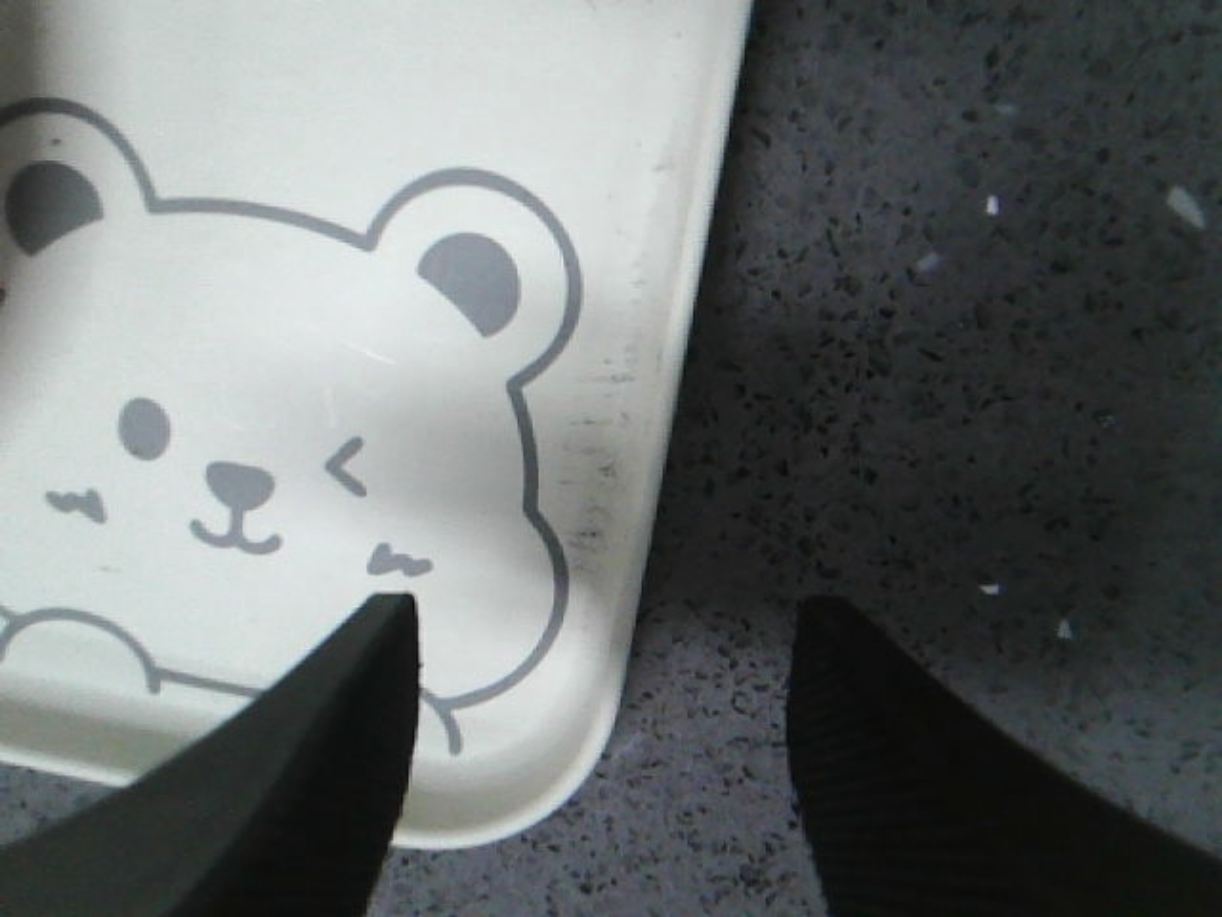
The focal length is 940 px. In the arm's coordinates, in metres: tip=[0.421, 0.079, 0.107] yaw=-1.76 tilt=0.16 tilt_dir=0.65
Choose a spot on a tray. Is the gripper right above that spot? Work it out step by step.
Tray: pixel (350, 272)
Going straight down, the gripper lands at: (633, 559)
Error right in the image ≈ -0.048 m
Error up in the image ≈ 0.044 m
Image right, in the arm's axes = (cos(yaw), sin(yaw)) = (cos(-1.76), sin(-1.76)) = (-0.188, -0.982)
Image up, in the arm's axes = (-sin(yaw), cos(yaw)) = (0.982, -0.188)
Move = error right * image right + error up * image up = -0.048 * (-0.188, -0.982) + 0.044 * (0.982, -0.188) = (0.052, 0.039) m
New position = tip + move = (0.421, 0.079) + (0.052, 0.039) = (0.473, 0.118) m
Distance to move = sqrt(0.052^2 + 0.039^2) = 0.065 m
Lined up (within 0.02 m)? 0.065 >= 0.02, so no
